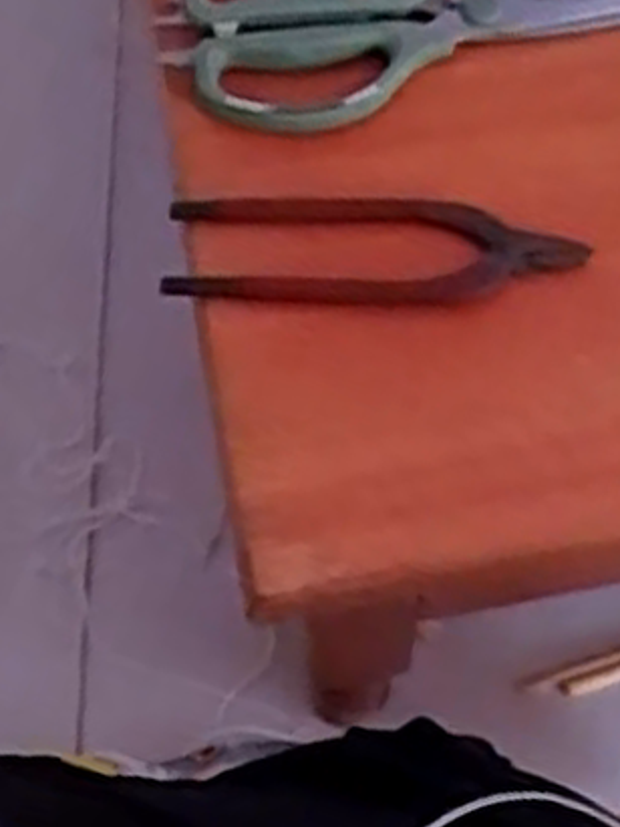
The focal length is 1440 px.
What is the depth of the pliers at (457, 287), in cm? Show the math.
Edges: (161, 292), (591, 250)
Real span parallel to the image plane ≈ 17.4 cm
Span in the image = sqrt((591 - 161)^2 + (292 - 250)^2) = 432 px
Distance = focal length * real span / span in the image = 1440 * 17.4 / 432 = 58.0 cm
